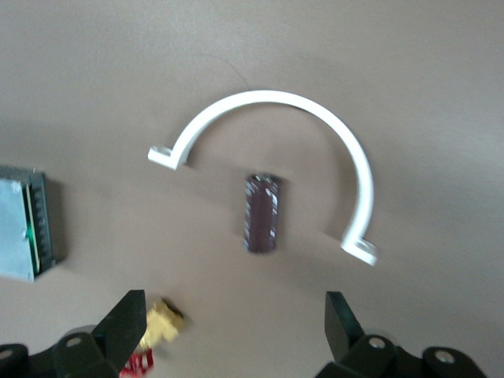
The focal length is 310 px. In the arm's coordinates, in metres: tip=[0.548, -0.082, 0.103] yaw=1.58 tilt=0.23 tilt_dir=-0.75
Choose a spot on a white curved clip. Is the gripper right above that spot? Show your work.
White curved clip: at (321, 114)
Spot straight below the gripper: (258, 241)
Offset right in the picture ≈ 0.047 m
Offset up in the picture ≈ 0.100 m
Picture right, in the arm's axes = (cos(yaw), sin(yaw)) = (cos(1.58), sin(1.58)) = (-0.009, 1.000)
Picture up, in the arm's axes = (-sin(yaw), cos(yaw)) = (-1.000, -0.009)
Move = offset right · picture right + offset up · picture up = 0.047 · (-0.009, 1.000) + 0.100 · (-1.000, -0.009) = (-0.100, 0.046) m
Target = tip + move = (0.548, -0.082) + (-0.100, 0.046) = (0.448, -0.036) m
Length of the move = √((-0.100)² + 0.046²) = 0.110 m
Lined up (within 0.02 m)? 0.110 ≥ 0.02, so no
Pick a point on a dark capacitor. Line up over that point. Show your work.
Dark capacitor: at (260, 213)
Spot straight below the gripper: (258, 241)
Offset right in the picture ≈ 0.001 m
Offset up in the picture ≈ 0.024 m
Picture right, in the arm's axes = (cos(yaw), sin(yaw)) = (cos(1.58), sin(1.58)) = (-0.009, 1.000)
Picture up, in the arm's axes = (-sin(yaw), cos(yaw)) = (-1.000, -0.009)
Move = offset right · picture right + offset up · picture up = 0.001 · (-0.009, 1.000) + 0.024 · (-1.000, -0.009) = (-0.024, 0.001) m
Target = tip + move = (0.548, -0.082) + (-0.024, 0.001) = (0.524, -0.081) m
Length of the move = √((-0.024)² + 0.001²) = 0.024 m
Already lined up (within 0.02 m)? 0.024 ≥ 0.02, so no
